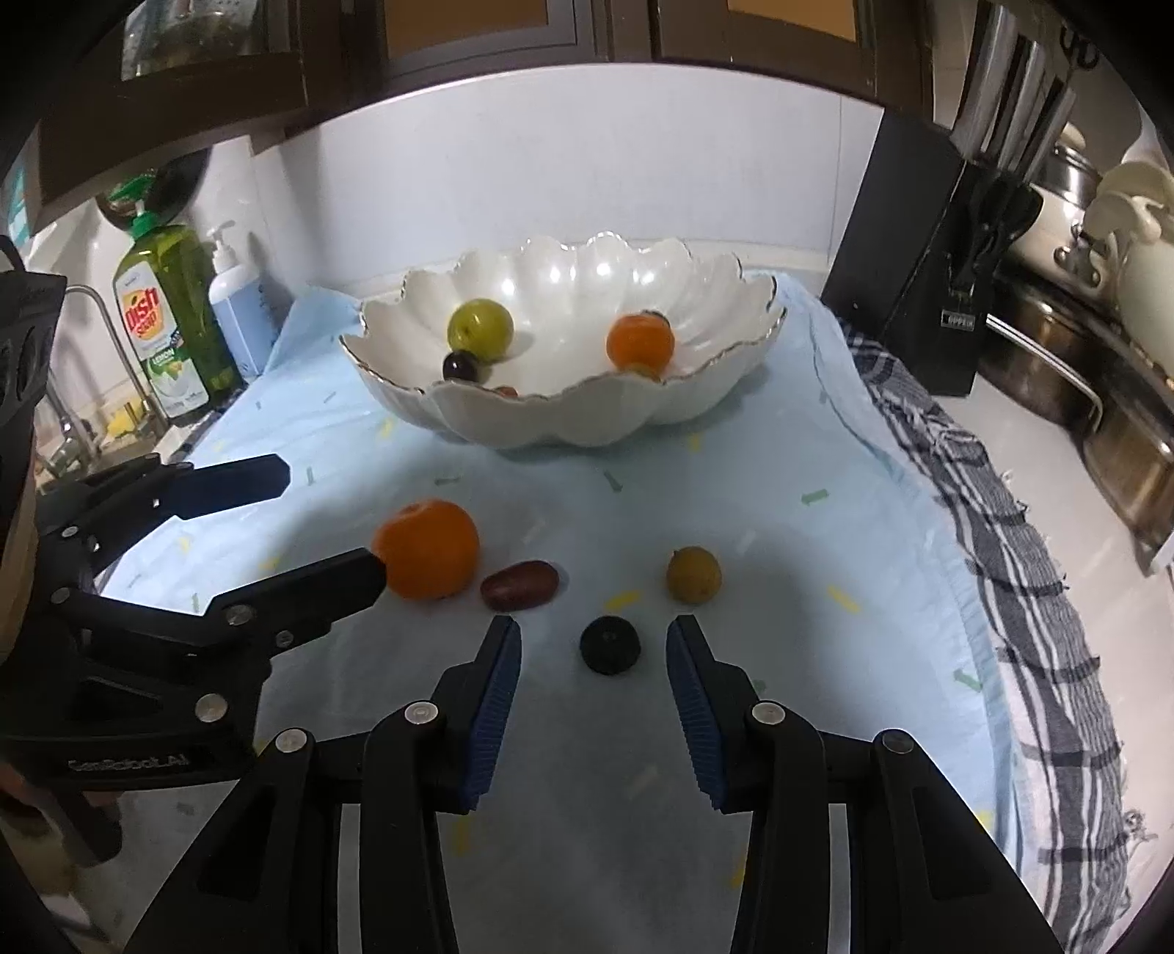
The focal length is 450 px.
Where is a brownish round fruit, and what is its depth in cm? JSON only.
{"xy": [695, 574], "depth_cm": 16.9}
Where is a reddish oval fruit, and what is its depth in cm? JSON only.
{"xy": [527, 584], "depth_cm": 17.6}
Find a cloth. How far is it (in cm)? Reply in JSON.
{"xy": [850, 604], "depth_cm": 16.2}
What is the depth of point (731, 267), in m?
0.298
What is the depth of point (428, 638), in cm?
16.8
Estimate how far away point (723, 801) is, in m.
0.062
